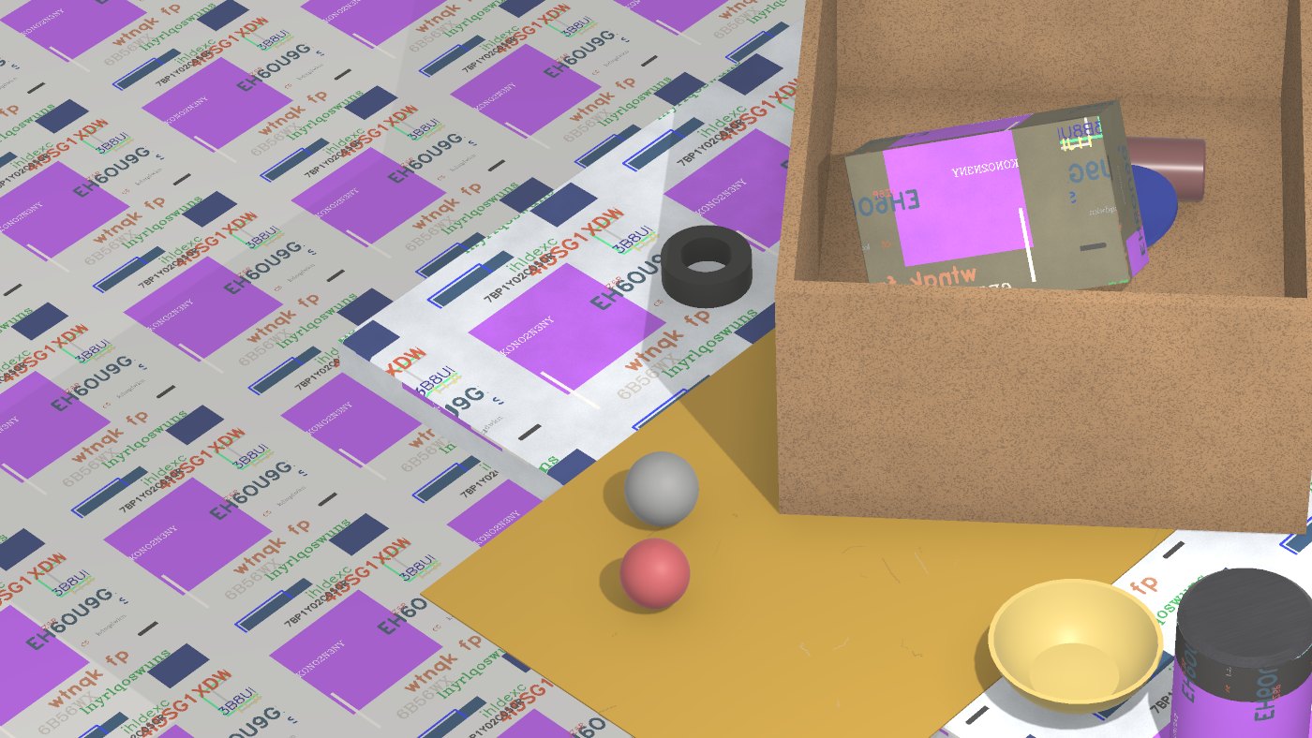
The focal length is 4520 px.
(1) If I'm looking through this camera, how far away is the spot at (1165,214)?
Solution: Roughly 8.8 feet
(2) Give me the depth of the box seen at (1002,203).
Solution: Roughly 8.5 feet
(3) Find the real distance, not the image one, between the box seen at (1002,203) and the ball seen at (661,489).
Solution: Roughly 0.9 feet
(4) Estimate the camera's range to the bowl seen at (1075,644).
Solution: Roughly 8.2 feet
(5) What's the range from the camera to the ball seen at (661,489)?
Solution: Roughly 8.4 feet
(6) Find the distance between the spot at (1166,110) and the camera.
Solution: Roughly 9.3 feet
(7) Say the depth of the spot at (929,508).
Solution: Roughly 8.5 feet
